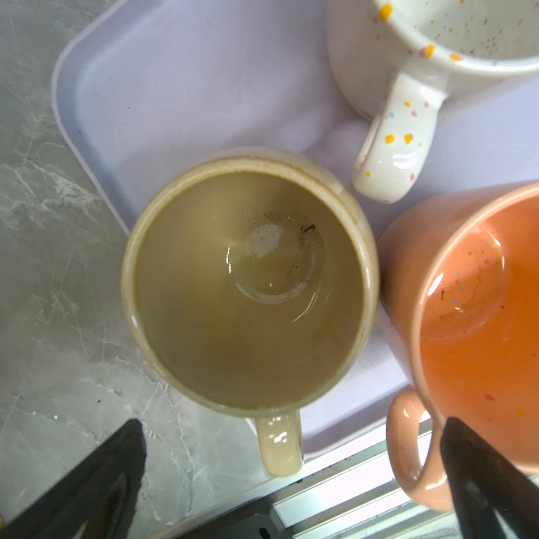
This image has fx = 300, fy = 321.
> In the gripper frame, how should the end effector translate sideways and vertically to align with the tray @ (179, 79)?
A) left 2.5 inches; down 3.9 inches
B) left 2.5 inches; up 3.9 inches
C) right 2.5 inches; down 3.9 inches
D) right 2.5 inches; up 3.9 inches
B
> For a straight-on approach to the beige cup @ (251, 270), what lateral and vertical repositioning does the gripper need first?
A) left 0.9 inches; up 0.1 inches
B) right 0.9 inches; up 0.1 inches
A
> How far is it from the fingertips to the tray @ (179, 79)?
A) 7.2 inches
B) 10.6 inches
A
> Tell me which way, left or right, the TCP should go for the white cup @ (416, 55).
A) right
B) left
A
